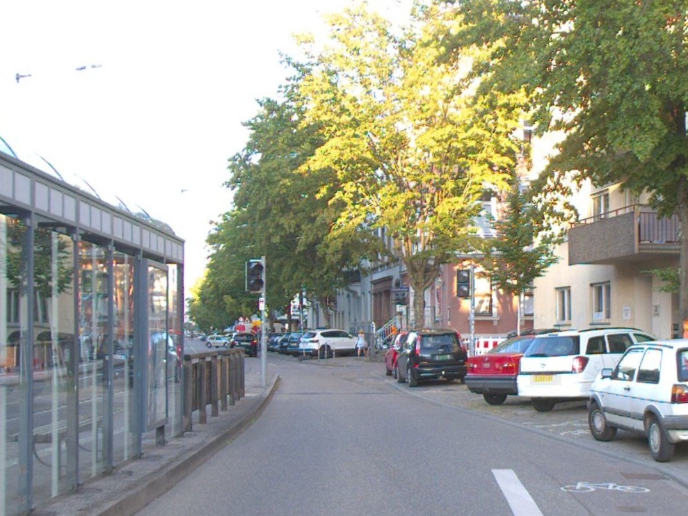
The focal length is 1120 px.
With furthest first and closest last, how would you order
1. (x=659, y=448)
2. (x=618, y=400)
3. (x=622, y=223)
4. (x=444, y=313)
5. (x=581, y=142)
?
(x=444, y=313)
(x=622, y=223)
(x=581, y=142)
(x=618, y=400)
(x=659, y=448)

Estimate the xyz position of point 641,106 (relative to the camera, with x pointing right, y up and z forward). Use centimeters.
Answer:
(442, 215, 1649)

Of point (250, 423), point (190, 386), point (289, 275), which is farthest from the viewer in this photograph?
point (289, 275)

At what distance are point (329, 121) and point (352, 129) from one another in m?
2.72

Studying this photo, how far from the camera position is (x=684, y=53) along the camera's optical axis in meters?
17.2

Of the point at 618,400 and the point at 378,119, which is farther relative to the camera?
the point at 378,119

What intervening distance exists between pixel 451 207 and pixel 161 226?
2681 cm

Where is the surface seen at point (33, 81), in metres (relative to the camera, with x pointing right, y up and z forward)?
(-5.10, 2.78, 19.34)

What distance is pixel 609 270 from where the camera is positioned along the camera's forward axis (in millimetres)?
34531

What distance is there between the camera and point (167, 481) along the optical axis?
37.0 ft

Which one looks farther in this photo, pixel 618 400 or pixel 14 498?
pixel 618 400

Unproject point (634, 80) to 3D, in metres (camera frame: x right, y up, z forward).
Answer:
(4.36, 2.56, 16.69)

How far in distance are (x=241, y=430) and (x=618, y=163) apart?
8.02 m

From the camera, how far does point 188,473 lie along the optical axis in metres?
12.4

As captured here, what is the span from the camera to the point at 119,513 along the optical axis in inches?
365

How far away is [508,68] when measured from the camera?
18434 millimetres

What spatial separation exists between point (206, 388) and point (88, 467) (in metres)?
5.51

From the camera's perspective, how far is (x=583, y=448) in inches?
602

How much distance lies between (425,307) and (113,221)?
4263 cm

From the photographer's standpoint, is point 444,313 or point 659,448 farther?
point 444,313

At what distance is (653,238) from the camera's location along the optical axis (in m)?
29.0

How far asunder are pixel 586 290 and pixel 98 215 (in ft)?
91.0

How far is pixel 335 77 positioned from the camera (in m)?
42.8
